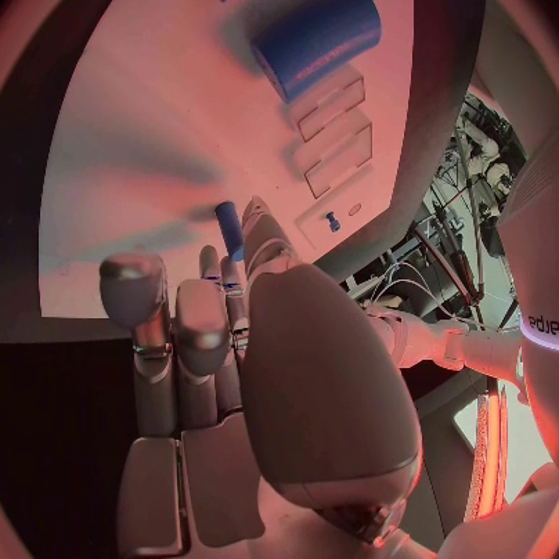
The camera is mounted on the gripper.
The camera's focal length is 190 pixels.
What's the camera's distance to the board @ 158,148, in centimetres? 8.9 cm
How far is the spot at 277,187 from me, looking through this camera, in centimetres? 17.0 cm
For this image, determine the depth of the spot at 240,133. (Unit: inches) 4.4 in
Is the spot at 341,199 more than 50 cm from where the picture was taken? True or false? false
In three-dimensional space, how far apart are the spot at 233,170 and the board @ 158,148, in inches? 2.3 in
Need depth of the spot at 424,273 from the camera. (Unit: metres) 1.329 m
